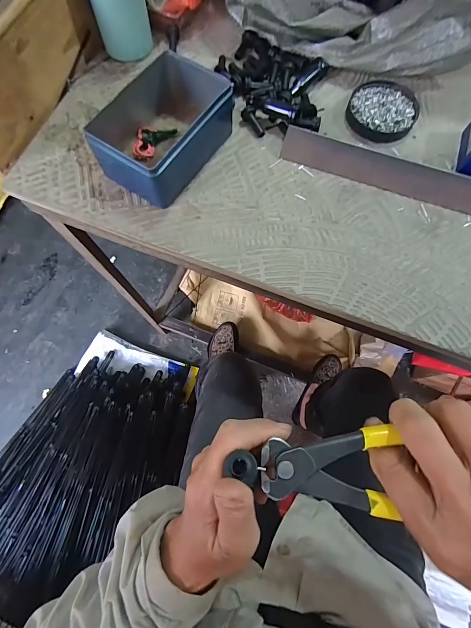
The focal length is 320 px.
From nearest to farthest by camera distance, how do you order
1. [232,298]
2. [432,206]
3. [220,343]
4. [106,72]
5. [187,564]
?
[187,564] < [432,206] < [106,72] < [220,343] < [232,298]

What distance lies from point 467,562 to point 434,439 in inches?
2.08

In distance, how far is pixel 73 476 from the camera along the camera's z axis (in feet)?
2.880

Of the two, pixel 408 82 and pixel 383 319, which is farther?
pixel 408 82

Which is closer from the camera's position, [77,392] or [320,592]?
[320,592]

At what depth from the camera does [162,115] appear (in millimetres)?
404

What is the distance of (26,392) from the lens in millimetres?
1125

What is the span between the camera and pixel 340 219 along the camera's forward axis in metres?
0.366

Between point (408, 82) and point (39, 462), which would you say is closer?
point (408, 82)

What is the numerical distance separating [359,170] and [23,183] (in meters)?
0.395

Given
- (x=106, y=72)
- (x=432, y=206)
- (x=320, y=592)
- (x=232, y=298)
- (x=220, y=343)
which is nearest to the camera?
(x=320, y=592)

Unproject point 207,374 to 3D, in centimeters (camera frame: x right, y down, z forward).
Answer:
(-4.9, 10.6, 56.4)

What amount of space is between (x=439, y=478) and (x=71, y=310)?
126.4 cm

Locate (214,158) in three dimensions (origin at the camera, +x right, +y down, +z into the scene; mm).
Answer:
(-25, -190, 391)

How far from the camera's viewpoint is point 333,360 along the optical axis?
3.096 feet

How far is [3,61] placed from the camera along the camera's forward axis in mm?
332

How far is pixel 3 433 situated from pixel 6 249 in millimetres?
703

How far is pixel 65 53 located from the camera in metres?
0.403

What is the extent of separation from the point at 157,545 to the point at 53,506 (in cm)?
85.6

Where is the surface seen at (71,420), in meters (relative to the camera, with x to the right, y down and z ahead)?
(-0.506, 0.330, 0.993)

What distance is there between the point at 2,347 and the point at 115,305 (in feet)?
1.456

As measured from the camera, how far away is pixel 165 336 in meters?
1.163

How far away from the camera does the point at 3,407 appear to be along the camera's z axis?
1.128m
